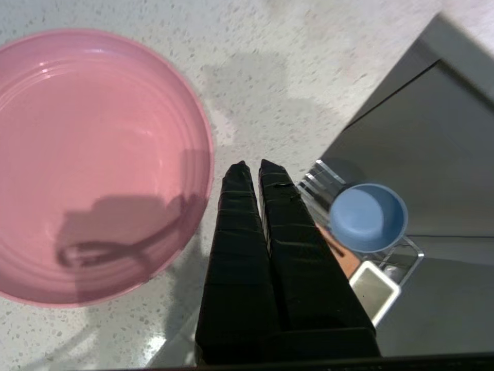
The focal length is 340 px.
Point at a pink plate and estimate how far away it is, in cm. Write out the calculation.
Location: (57, 165)
Opposite edges: (21, 40), (112, 297)
Size in pixels = sqrt((112 - 21)**2 + (297 - 40)**2) = 273 px
Real size ~ 20.2 cm
Depth = focal length * real size / size in pixels = 340 * 20.2 / 273 = 25.2 cm
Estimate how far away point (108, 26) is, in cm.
27.8
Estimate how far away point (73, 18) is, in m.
0.277
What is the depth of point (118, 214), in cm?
25.5
